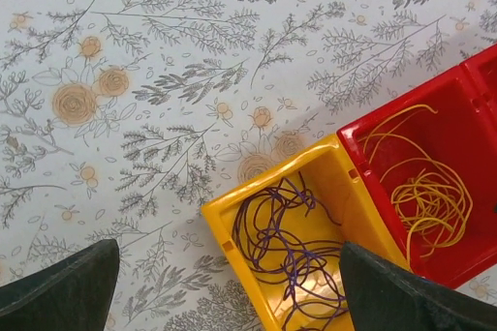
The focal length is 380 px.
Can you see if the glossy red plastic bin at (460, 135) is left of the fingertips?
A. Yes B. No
B. No

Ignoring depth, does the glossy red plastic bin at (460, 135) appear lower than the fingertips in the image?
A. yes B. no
B. no

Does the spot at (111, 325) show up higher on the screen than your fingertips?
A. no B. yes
A. no

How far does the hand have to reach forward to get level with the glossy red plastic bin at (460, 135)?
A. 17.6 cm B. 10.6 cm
A. 17.6 cm

